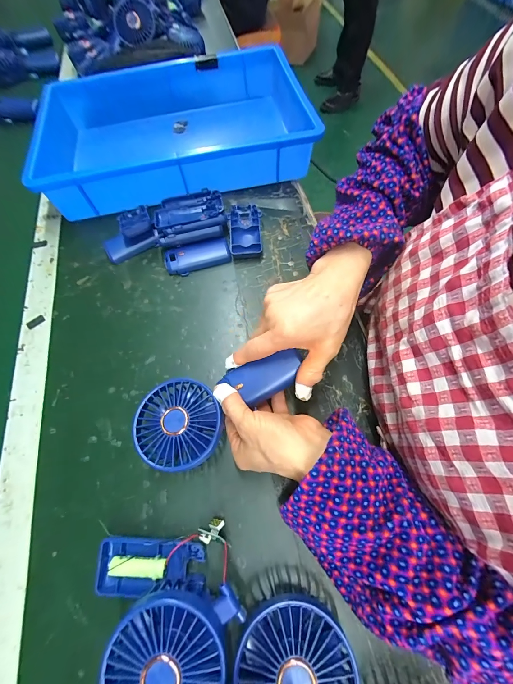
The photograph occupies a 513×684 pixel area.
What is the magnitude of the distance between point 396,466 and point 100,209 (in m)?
0.52

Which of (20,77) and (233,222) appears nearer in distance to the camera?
(233,222)

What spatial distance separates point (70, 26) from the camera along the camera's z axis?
750 mm

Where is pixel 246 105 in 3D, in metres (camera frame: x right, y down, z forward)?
(-0.020, -0.494, 0.587)

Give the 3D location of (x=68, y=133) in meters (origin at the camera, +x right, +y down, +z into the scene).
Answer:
(-0.364, -0.405, 0.546)

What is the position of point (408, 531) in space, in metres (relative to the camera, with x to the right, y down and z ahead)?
(0.106, 0.132, 0.196)

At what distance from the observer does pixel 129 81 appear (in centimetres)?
51.6

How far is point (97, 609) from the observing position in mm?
252

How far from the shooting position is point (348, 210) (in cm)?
28.2

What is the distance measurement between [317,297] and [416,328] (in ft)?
0.27

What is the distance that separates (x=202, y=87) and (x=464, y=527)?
754mm

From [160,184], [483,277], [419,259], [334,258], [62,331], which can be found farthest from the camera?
[160,184]

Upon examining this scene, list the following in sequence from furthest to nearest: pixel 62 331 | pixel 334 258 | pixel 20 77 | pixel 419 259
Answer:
pixel 20 77 → pixel 62 331 → pixel 334 258 → pixel 419 259

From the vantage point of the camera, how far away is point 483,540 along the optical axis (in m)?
0.16

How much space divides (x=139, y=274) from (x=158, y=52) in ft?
1.57

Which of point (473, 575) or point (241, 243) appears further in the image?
point (241, 243)

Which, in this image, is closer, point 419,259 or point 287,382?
point 419,259

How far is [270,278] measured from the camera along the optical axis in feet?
1.31

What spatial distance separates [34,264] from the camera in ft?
1.38

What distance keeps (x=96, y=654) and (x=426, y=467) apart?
316 millimetres

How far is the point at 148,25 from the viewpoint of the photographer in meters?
0.63

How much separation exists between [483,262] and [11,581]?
1.519ft

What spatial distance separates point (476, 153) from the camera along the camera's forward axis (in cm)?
20.4
